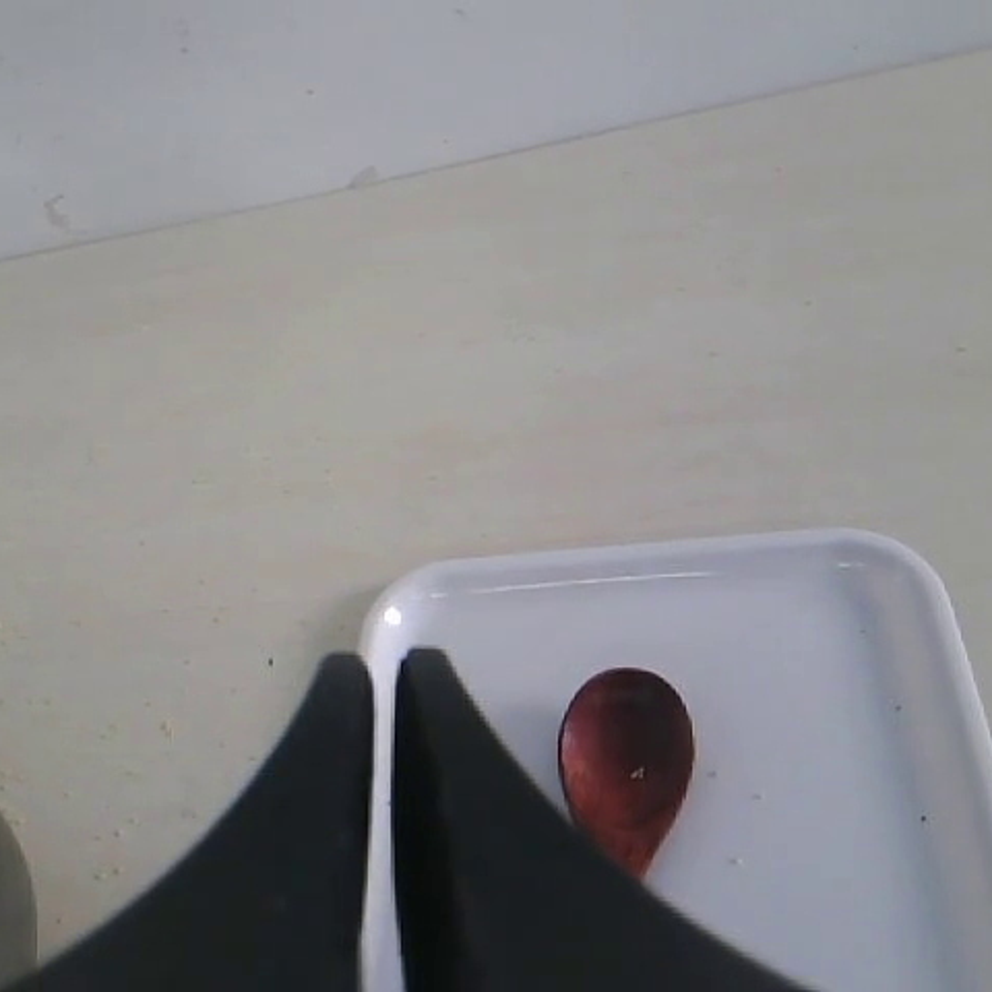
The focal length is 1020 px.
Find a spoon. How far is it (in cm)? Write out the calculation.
Pixel: (623, 763)
Opposite edges: (561, 733), (685, 795)
Size in the image = √((685 − 561)² + (795 − 733)²) = 139 px
Physical size ≈ 4.0 cm
Distance = focal length × physical size / size in the image = 1020 × 4.0 / 139 = 29.4 cm
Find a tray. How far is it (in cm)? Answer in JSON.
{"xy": [804, 623], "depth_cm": 34.2}
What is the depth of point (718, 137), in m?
0.553
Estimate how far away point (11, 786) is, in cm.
39.5
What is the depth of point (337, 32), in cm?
54.2
